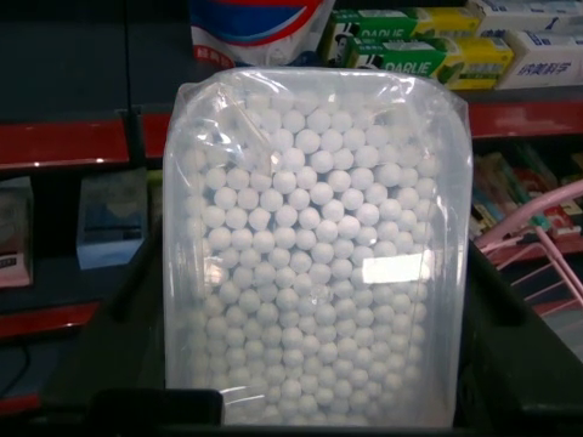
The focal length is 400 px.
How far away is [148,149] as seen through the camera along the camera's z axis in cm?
35.9

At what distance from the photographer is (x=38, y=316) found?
2.126 feet

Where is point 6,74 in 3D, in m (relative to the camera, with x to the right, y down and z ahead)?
(-0.262, -0.133, 0.350)

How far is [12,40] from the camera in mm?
377

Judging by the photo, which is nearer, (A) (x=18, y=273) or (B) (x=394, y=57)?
(B) (x=394, y=57)

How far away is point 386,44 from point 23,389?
1068 millimetres

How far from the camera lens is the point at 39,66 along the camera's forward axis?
363mm

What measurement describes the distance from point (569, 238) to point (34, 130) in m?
1.081

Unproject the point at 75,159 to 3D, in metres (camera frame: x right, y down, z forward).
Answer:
(-0.194, -0.053, 0.347)

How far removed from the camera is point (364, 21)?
0.429m

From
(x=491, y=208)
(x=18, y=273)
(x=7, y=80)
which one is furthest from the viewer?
(x=491, y=208)

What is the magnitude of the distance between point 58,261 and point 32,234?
68mm

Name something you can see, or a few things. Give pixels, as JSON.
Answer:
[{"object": "pink cart", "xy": [570, 277]}]

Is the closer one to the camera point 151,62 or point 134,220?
point 151,62

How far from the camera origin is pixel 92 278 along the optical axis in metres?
0.684

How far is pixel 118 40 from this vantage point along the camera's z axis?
0.405 m

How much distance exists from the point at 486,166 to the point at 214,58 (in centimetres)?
79.1

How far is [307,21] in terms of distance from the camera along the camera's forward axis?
0.373 metres
